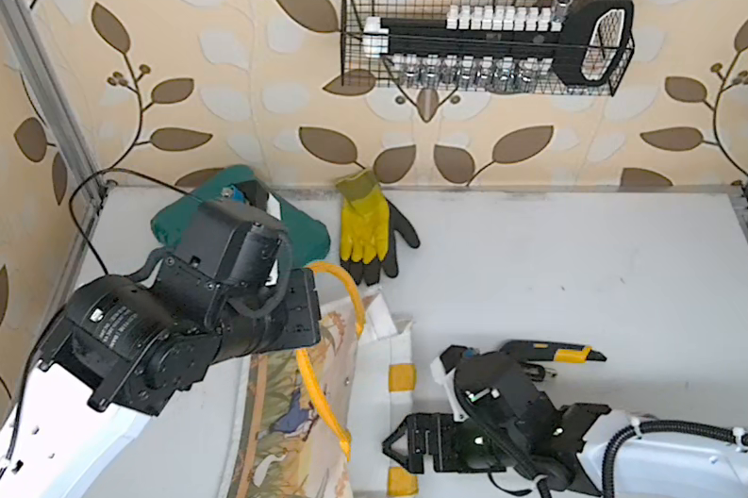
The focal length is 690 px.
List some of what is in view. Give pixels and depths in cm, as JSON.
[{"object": "black socket set holder", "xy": [585, 38], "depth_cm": 84.8}]
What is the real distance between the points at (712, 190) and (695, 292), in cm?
24.2
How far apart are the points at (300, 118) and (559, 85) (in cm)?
43.9
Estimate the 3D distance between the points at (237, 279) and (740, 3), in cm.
88.4
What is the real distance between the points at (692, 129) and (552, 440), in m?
0.72
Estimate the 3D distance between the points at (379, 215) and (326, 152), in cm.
15.0
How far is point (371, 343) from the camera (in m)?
0.91
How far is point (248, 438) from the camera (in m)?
0.92
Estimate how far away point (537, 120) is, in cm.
114.7
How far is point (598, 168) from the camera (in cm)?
122.7
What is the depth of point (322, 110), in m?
1.13
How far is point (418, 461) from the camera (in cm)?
78.7
